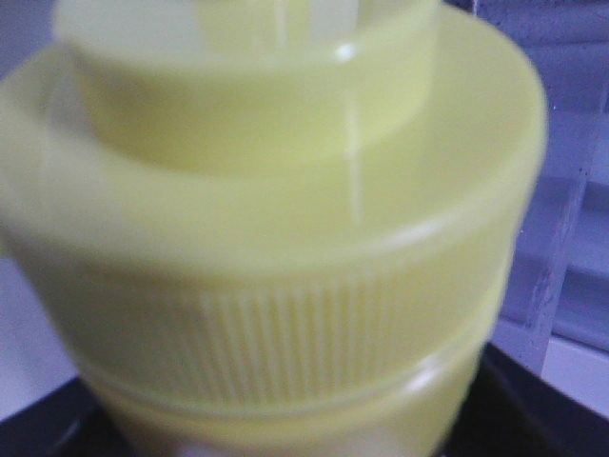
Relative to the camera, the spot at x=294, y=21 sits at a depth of 0.170 m.
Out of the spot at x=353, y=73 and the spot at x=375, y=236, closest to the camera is the spot at x=375, y=236.
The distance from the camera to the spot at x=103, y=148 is 0.116 m.
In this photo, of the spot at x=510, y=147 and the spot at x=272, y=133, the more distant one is the spot at x=510, y=147.
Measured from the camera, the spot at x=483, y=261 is 0.154 m away.
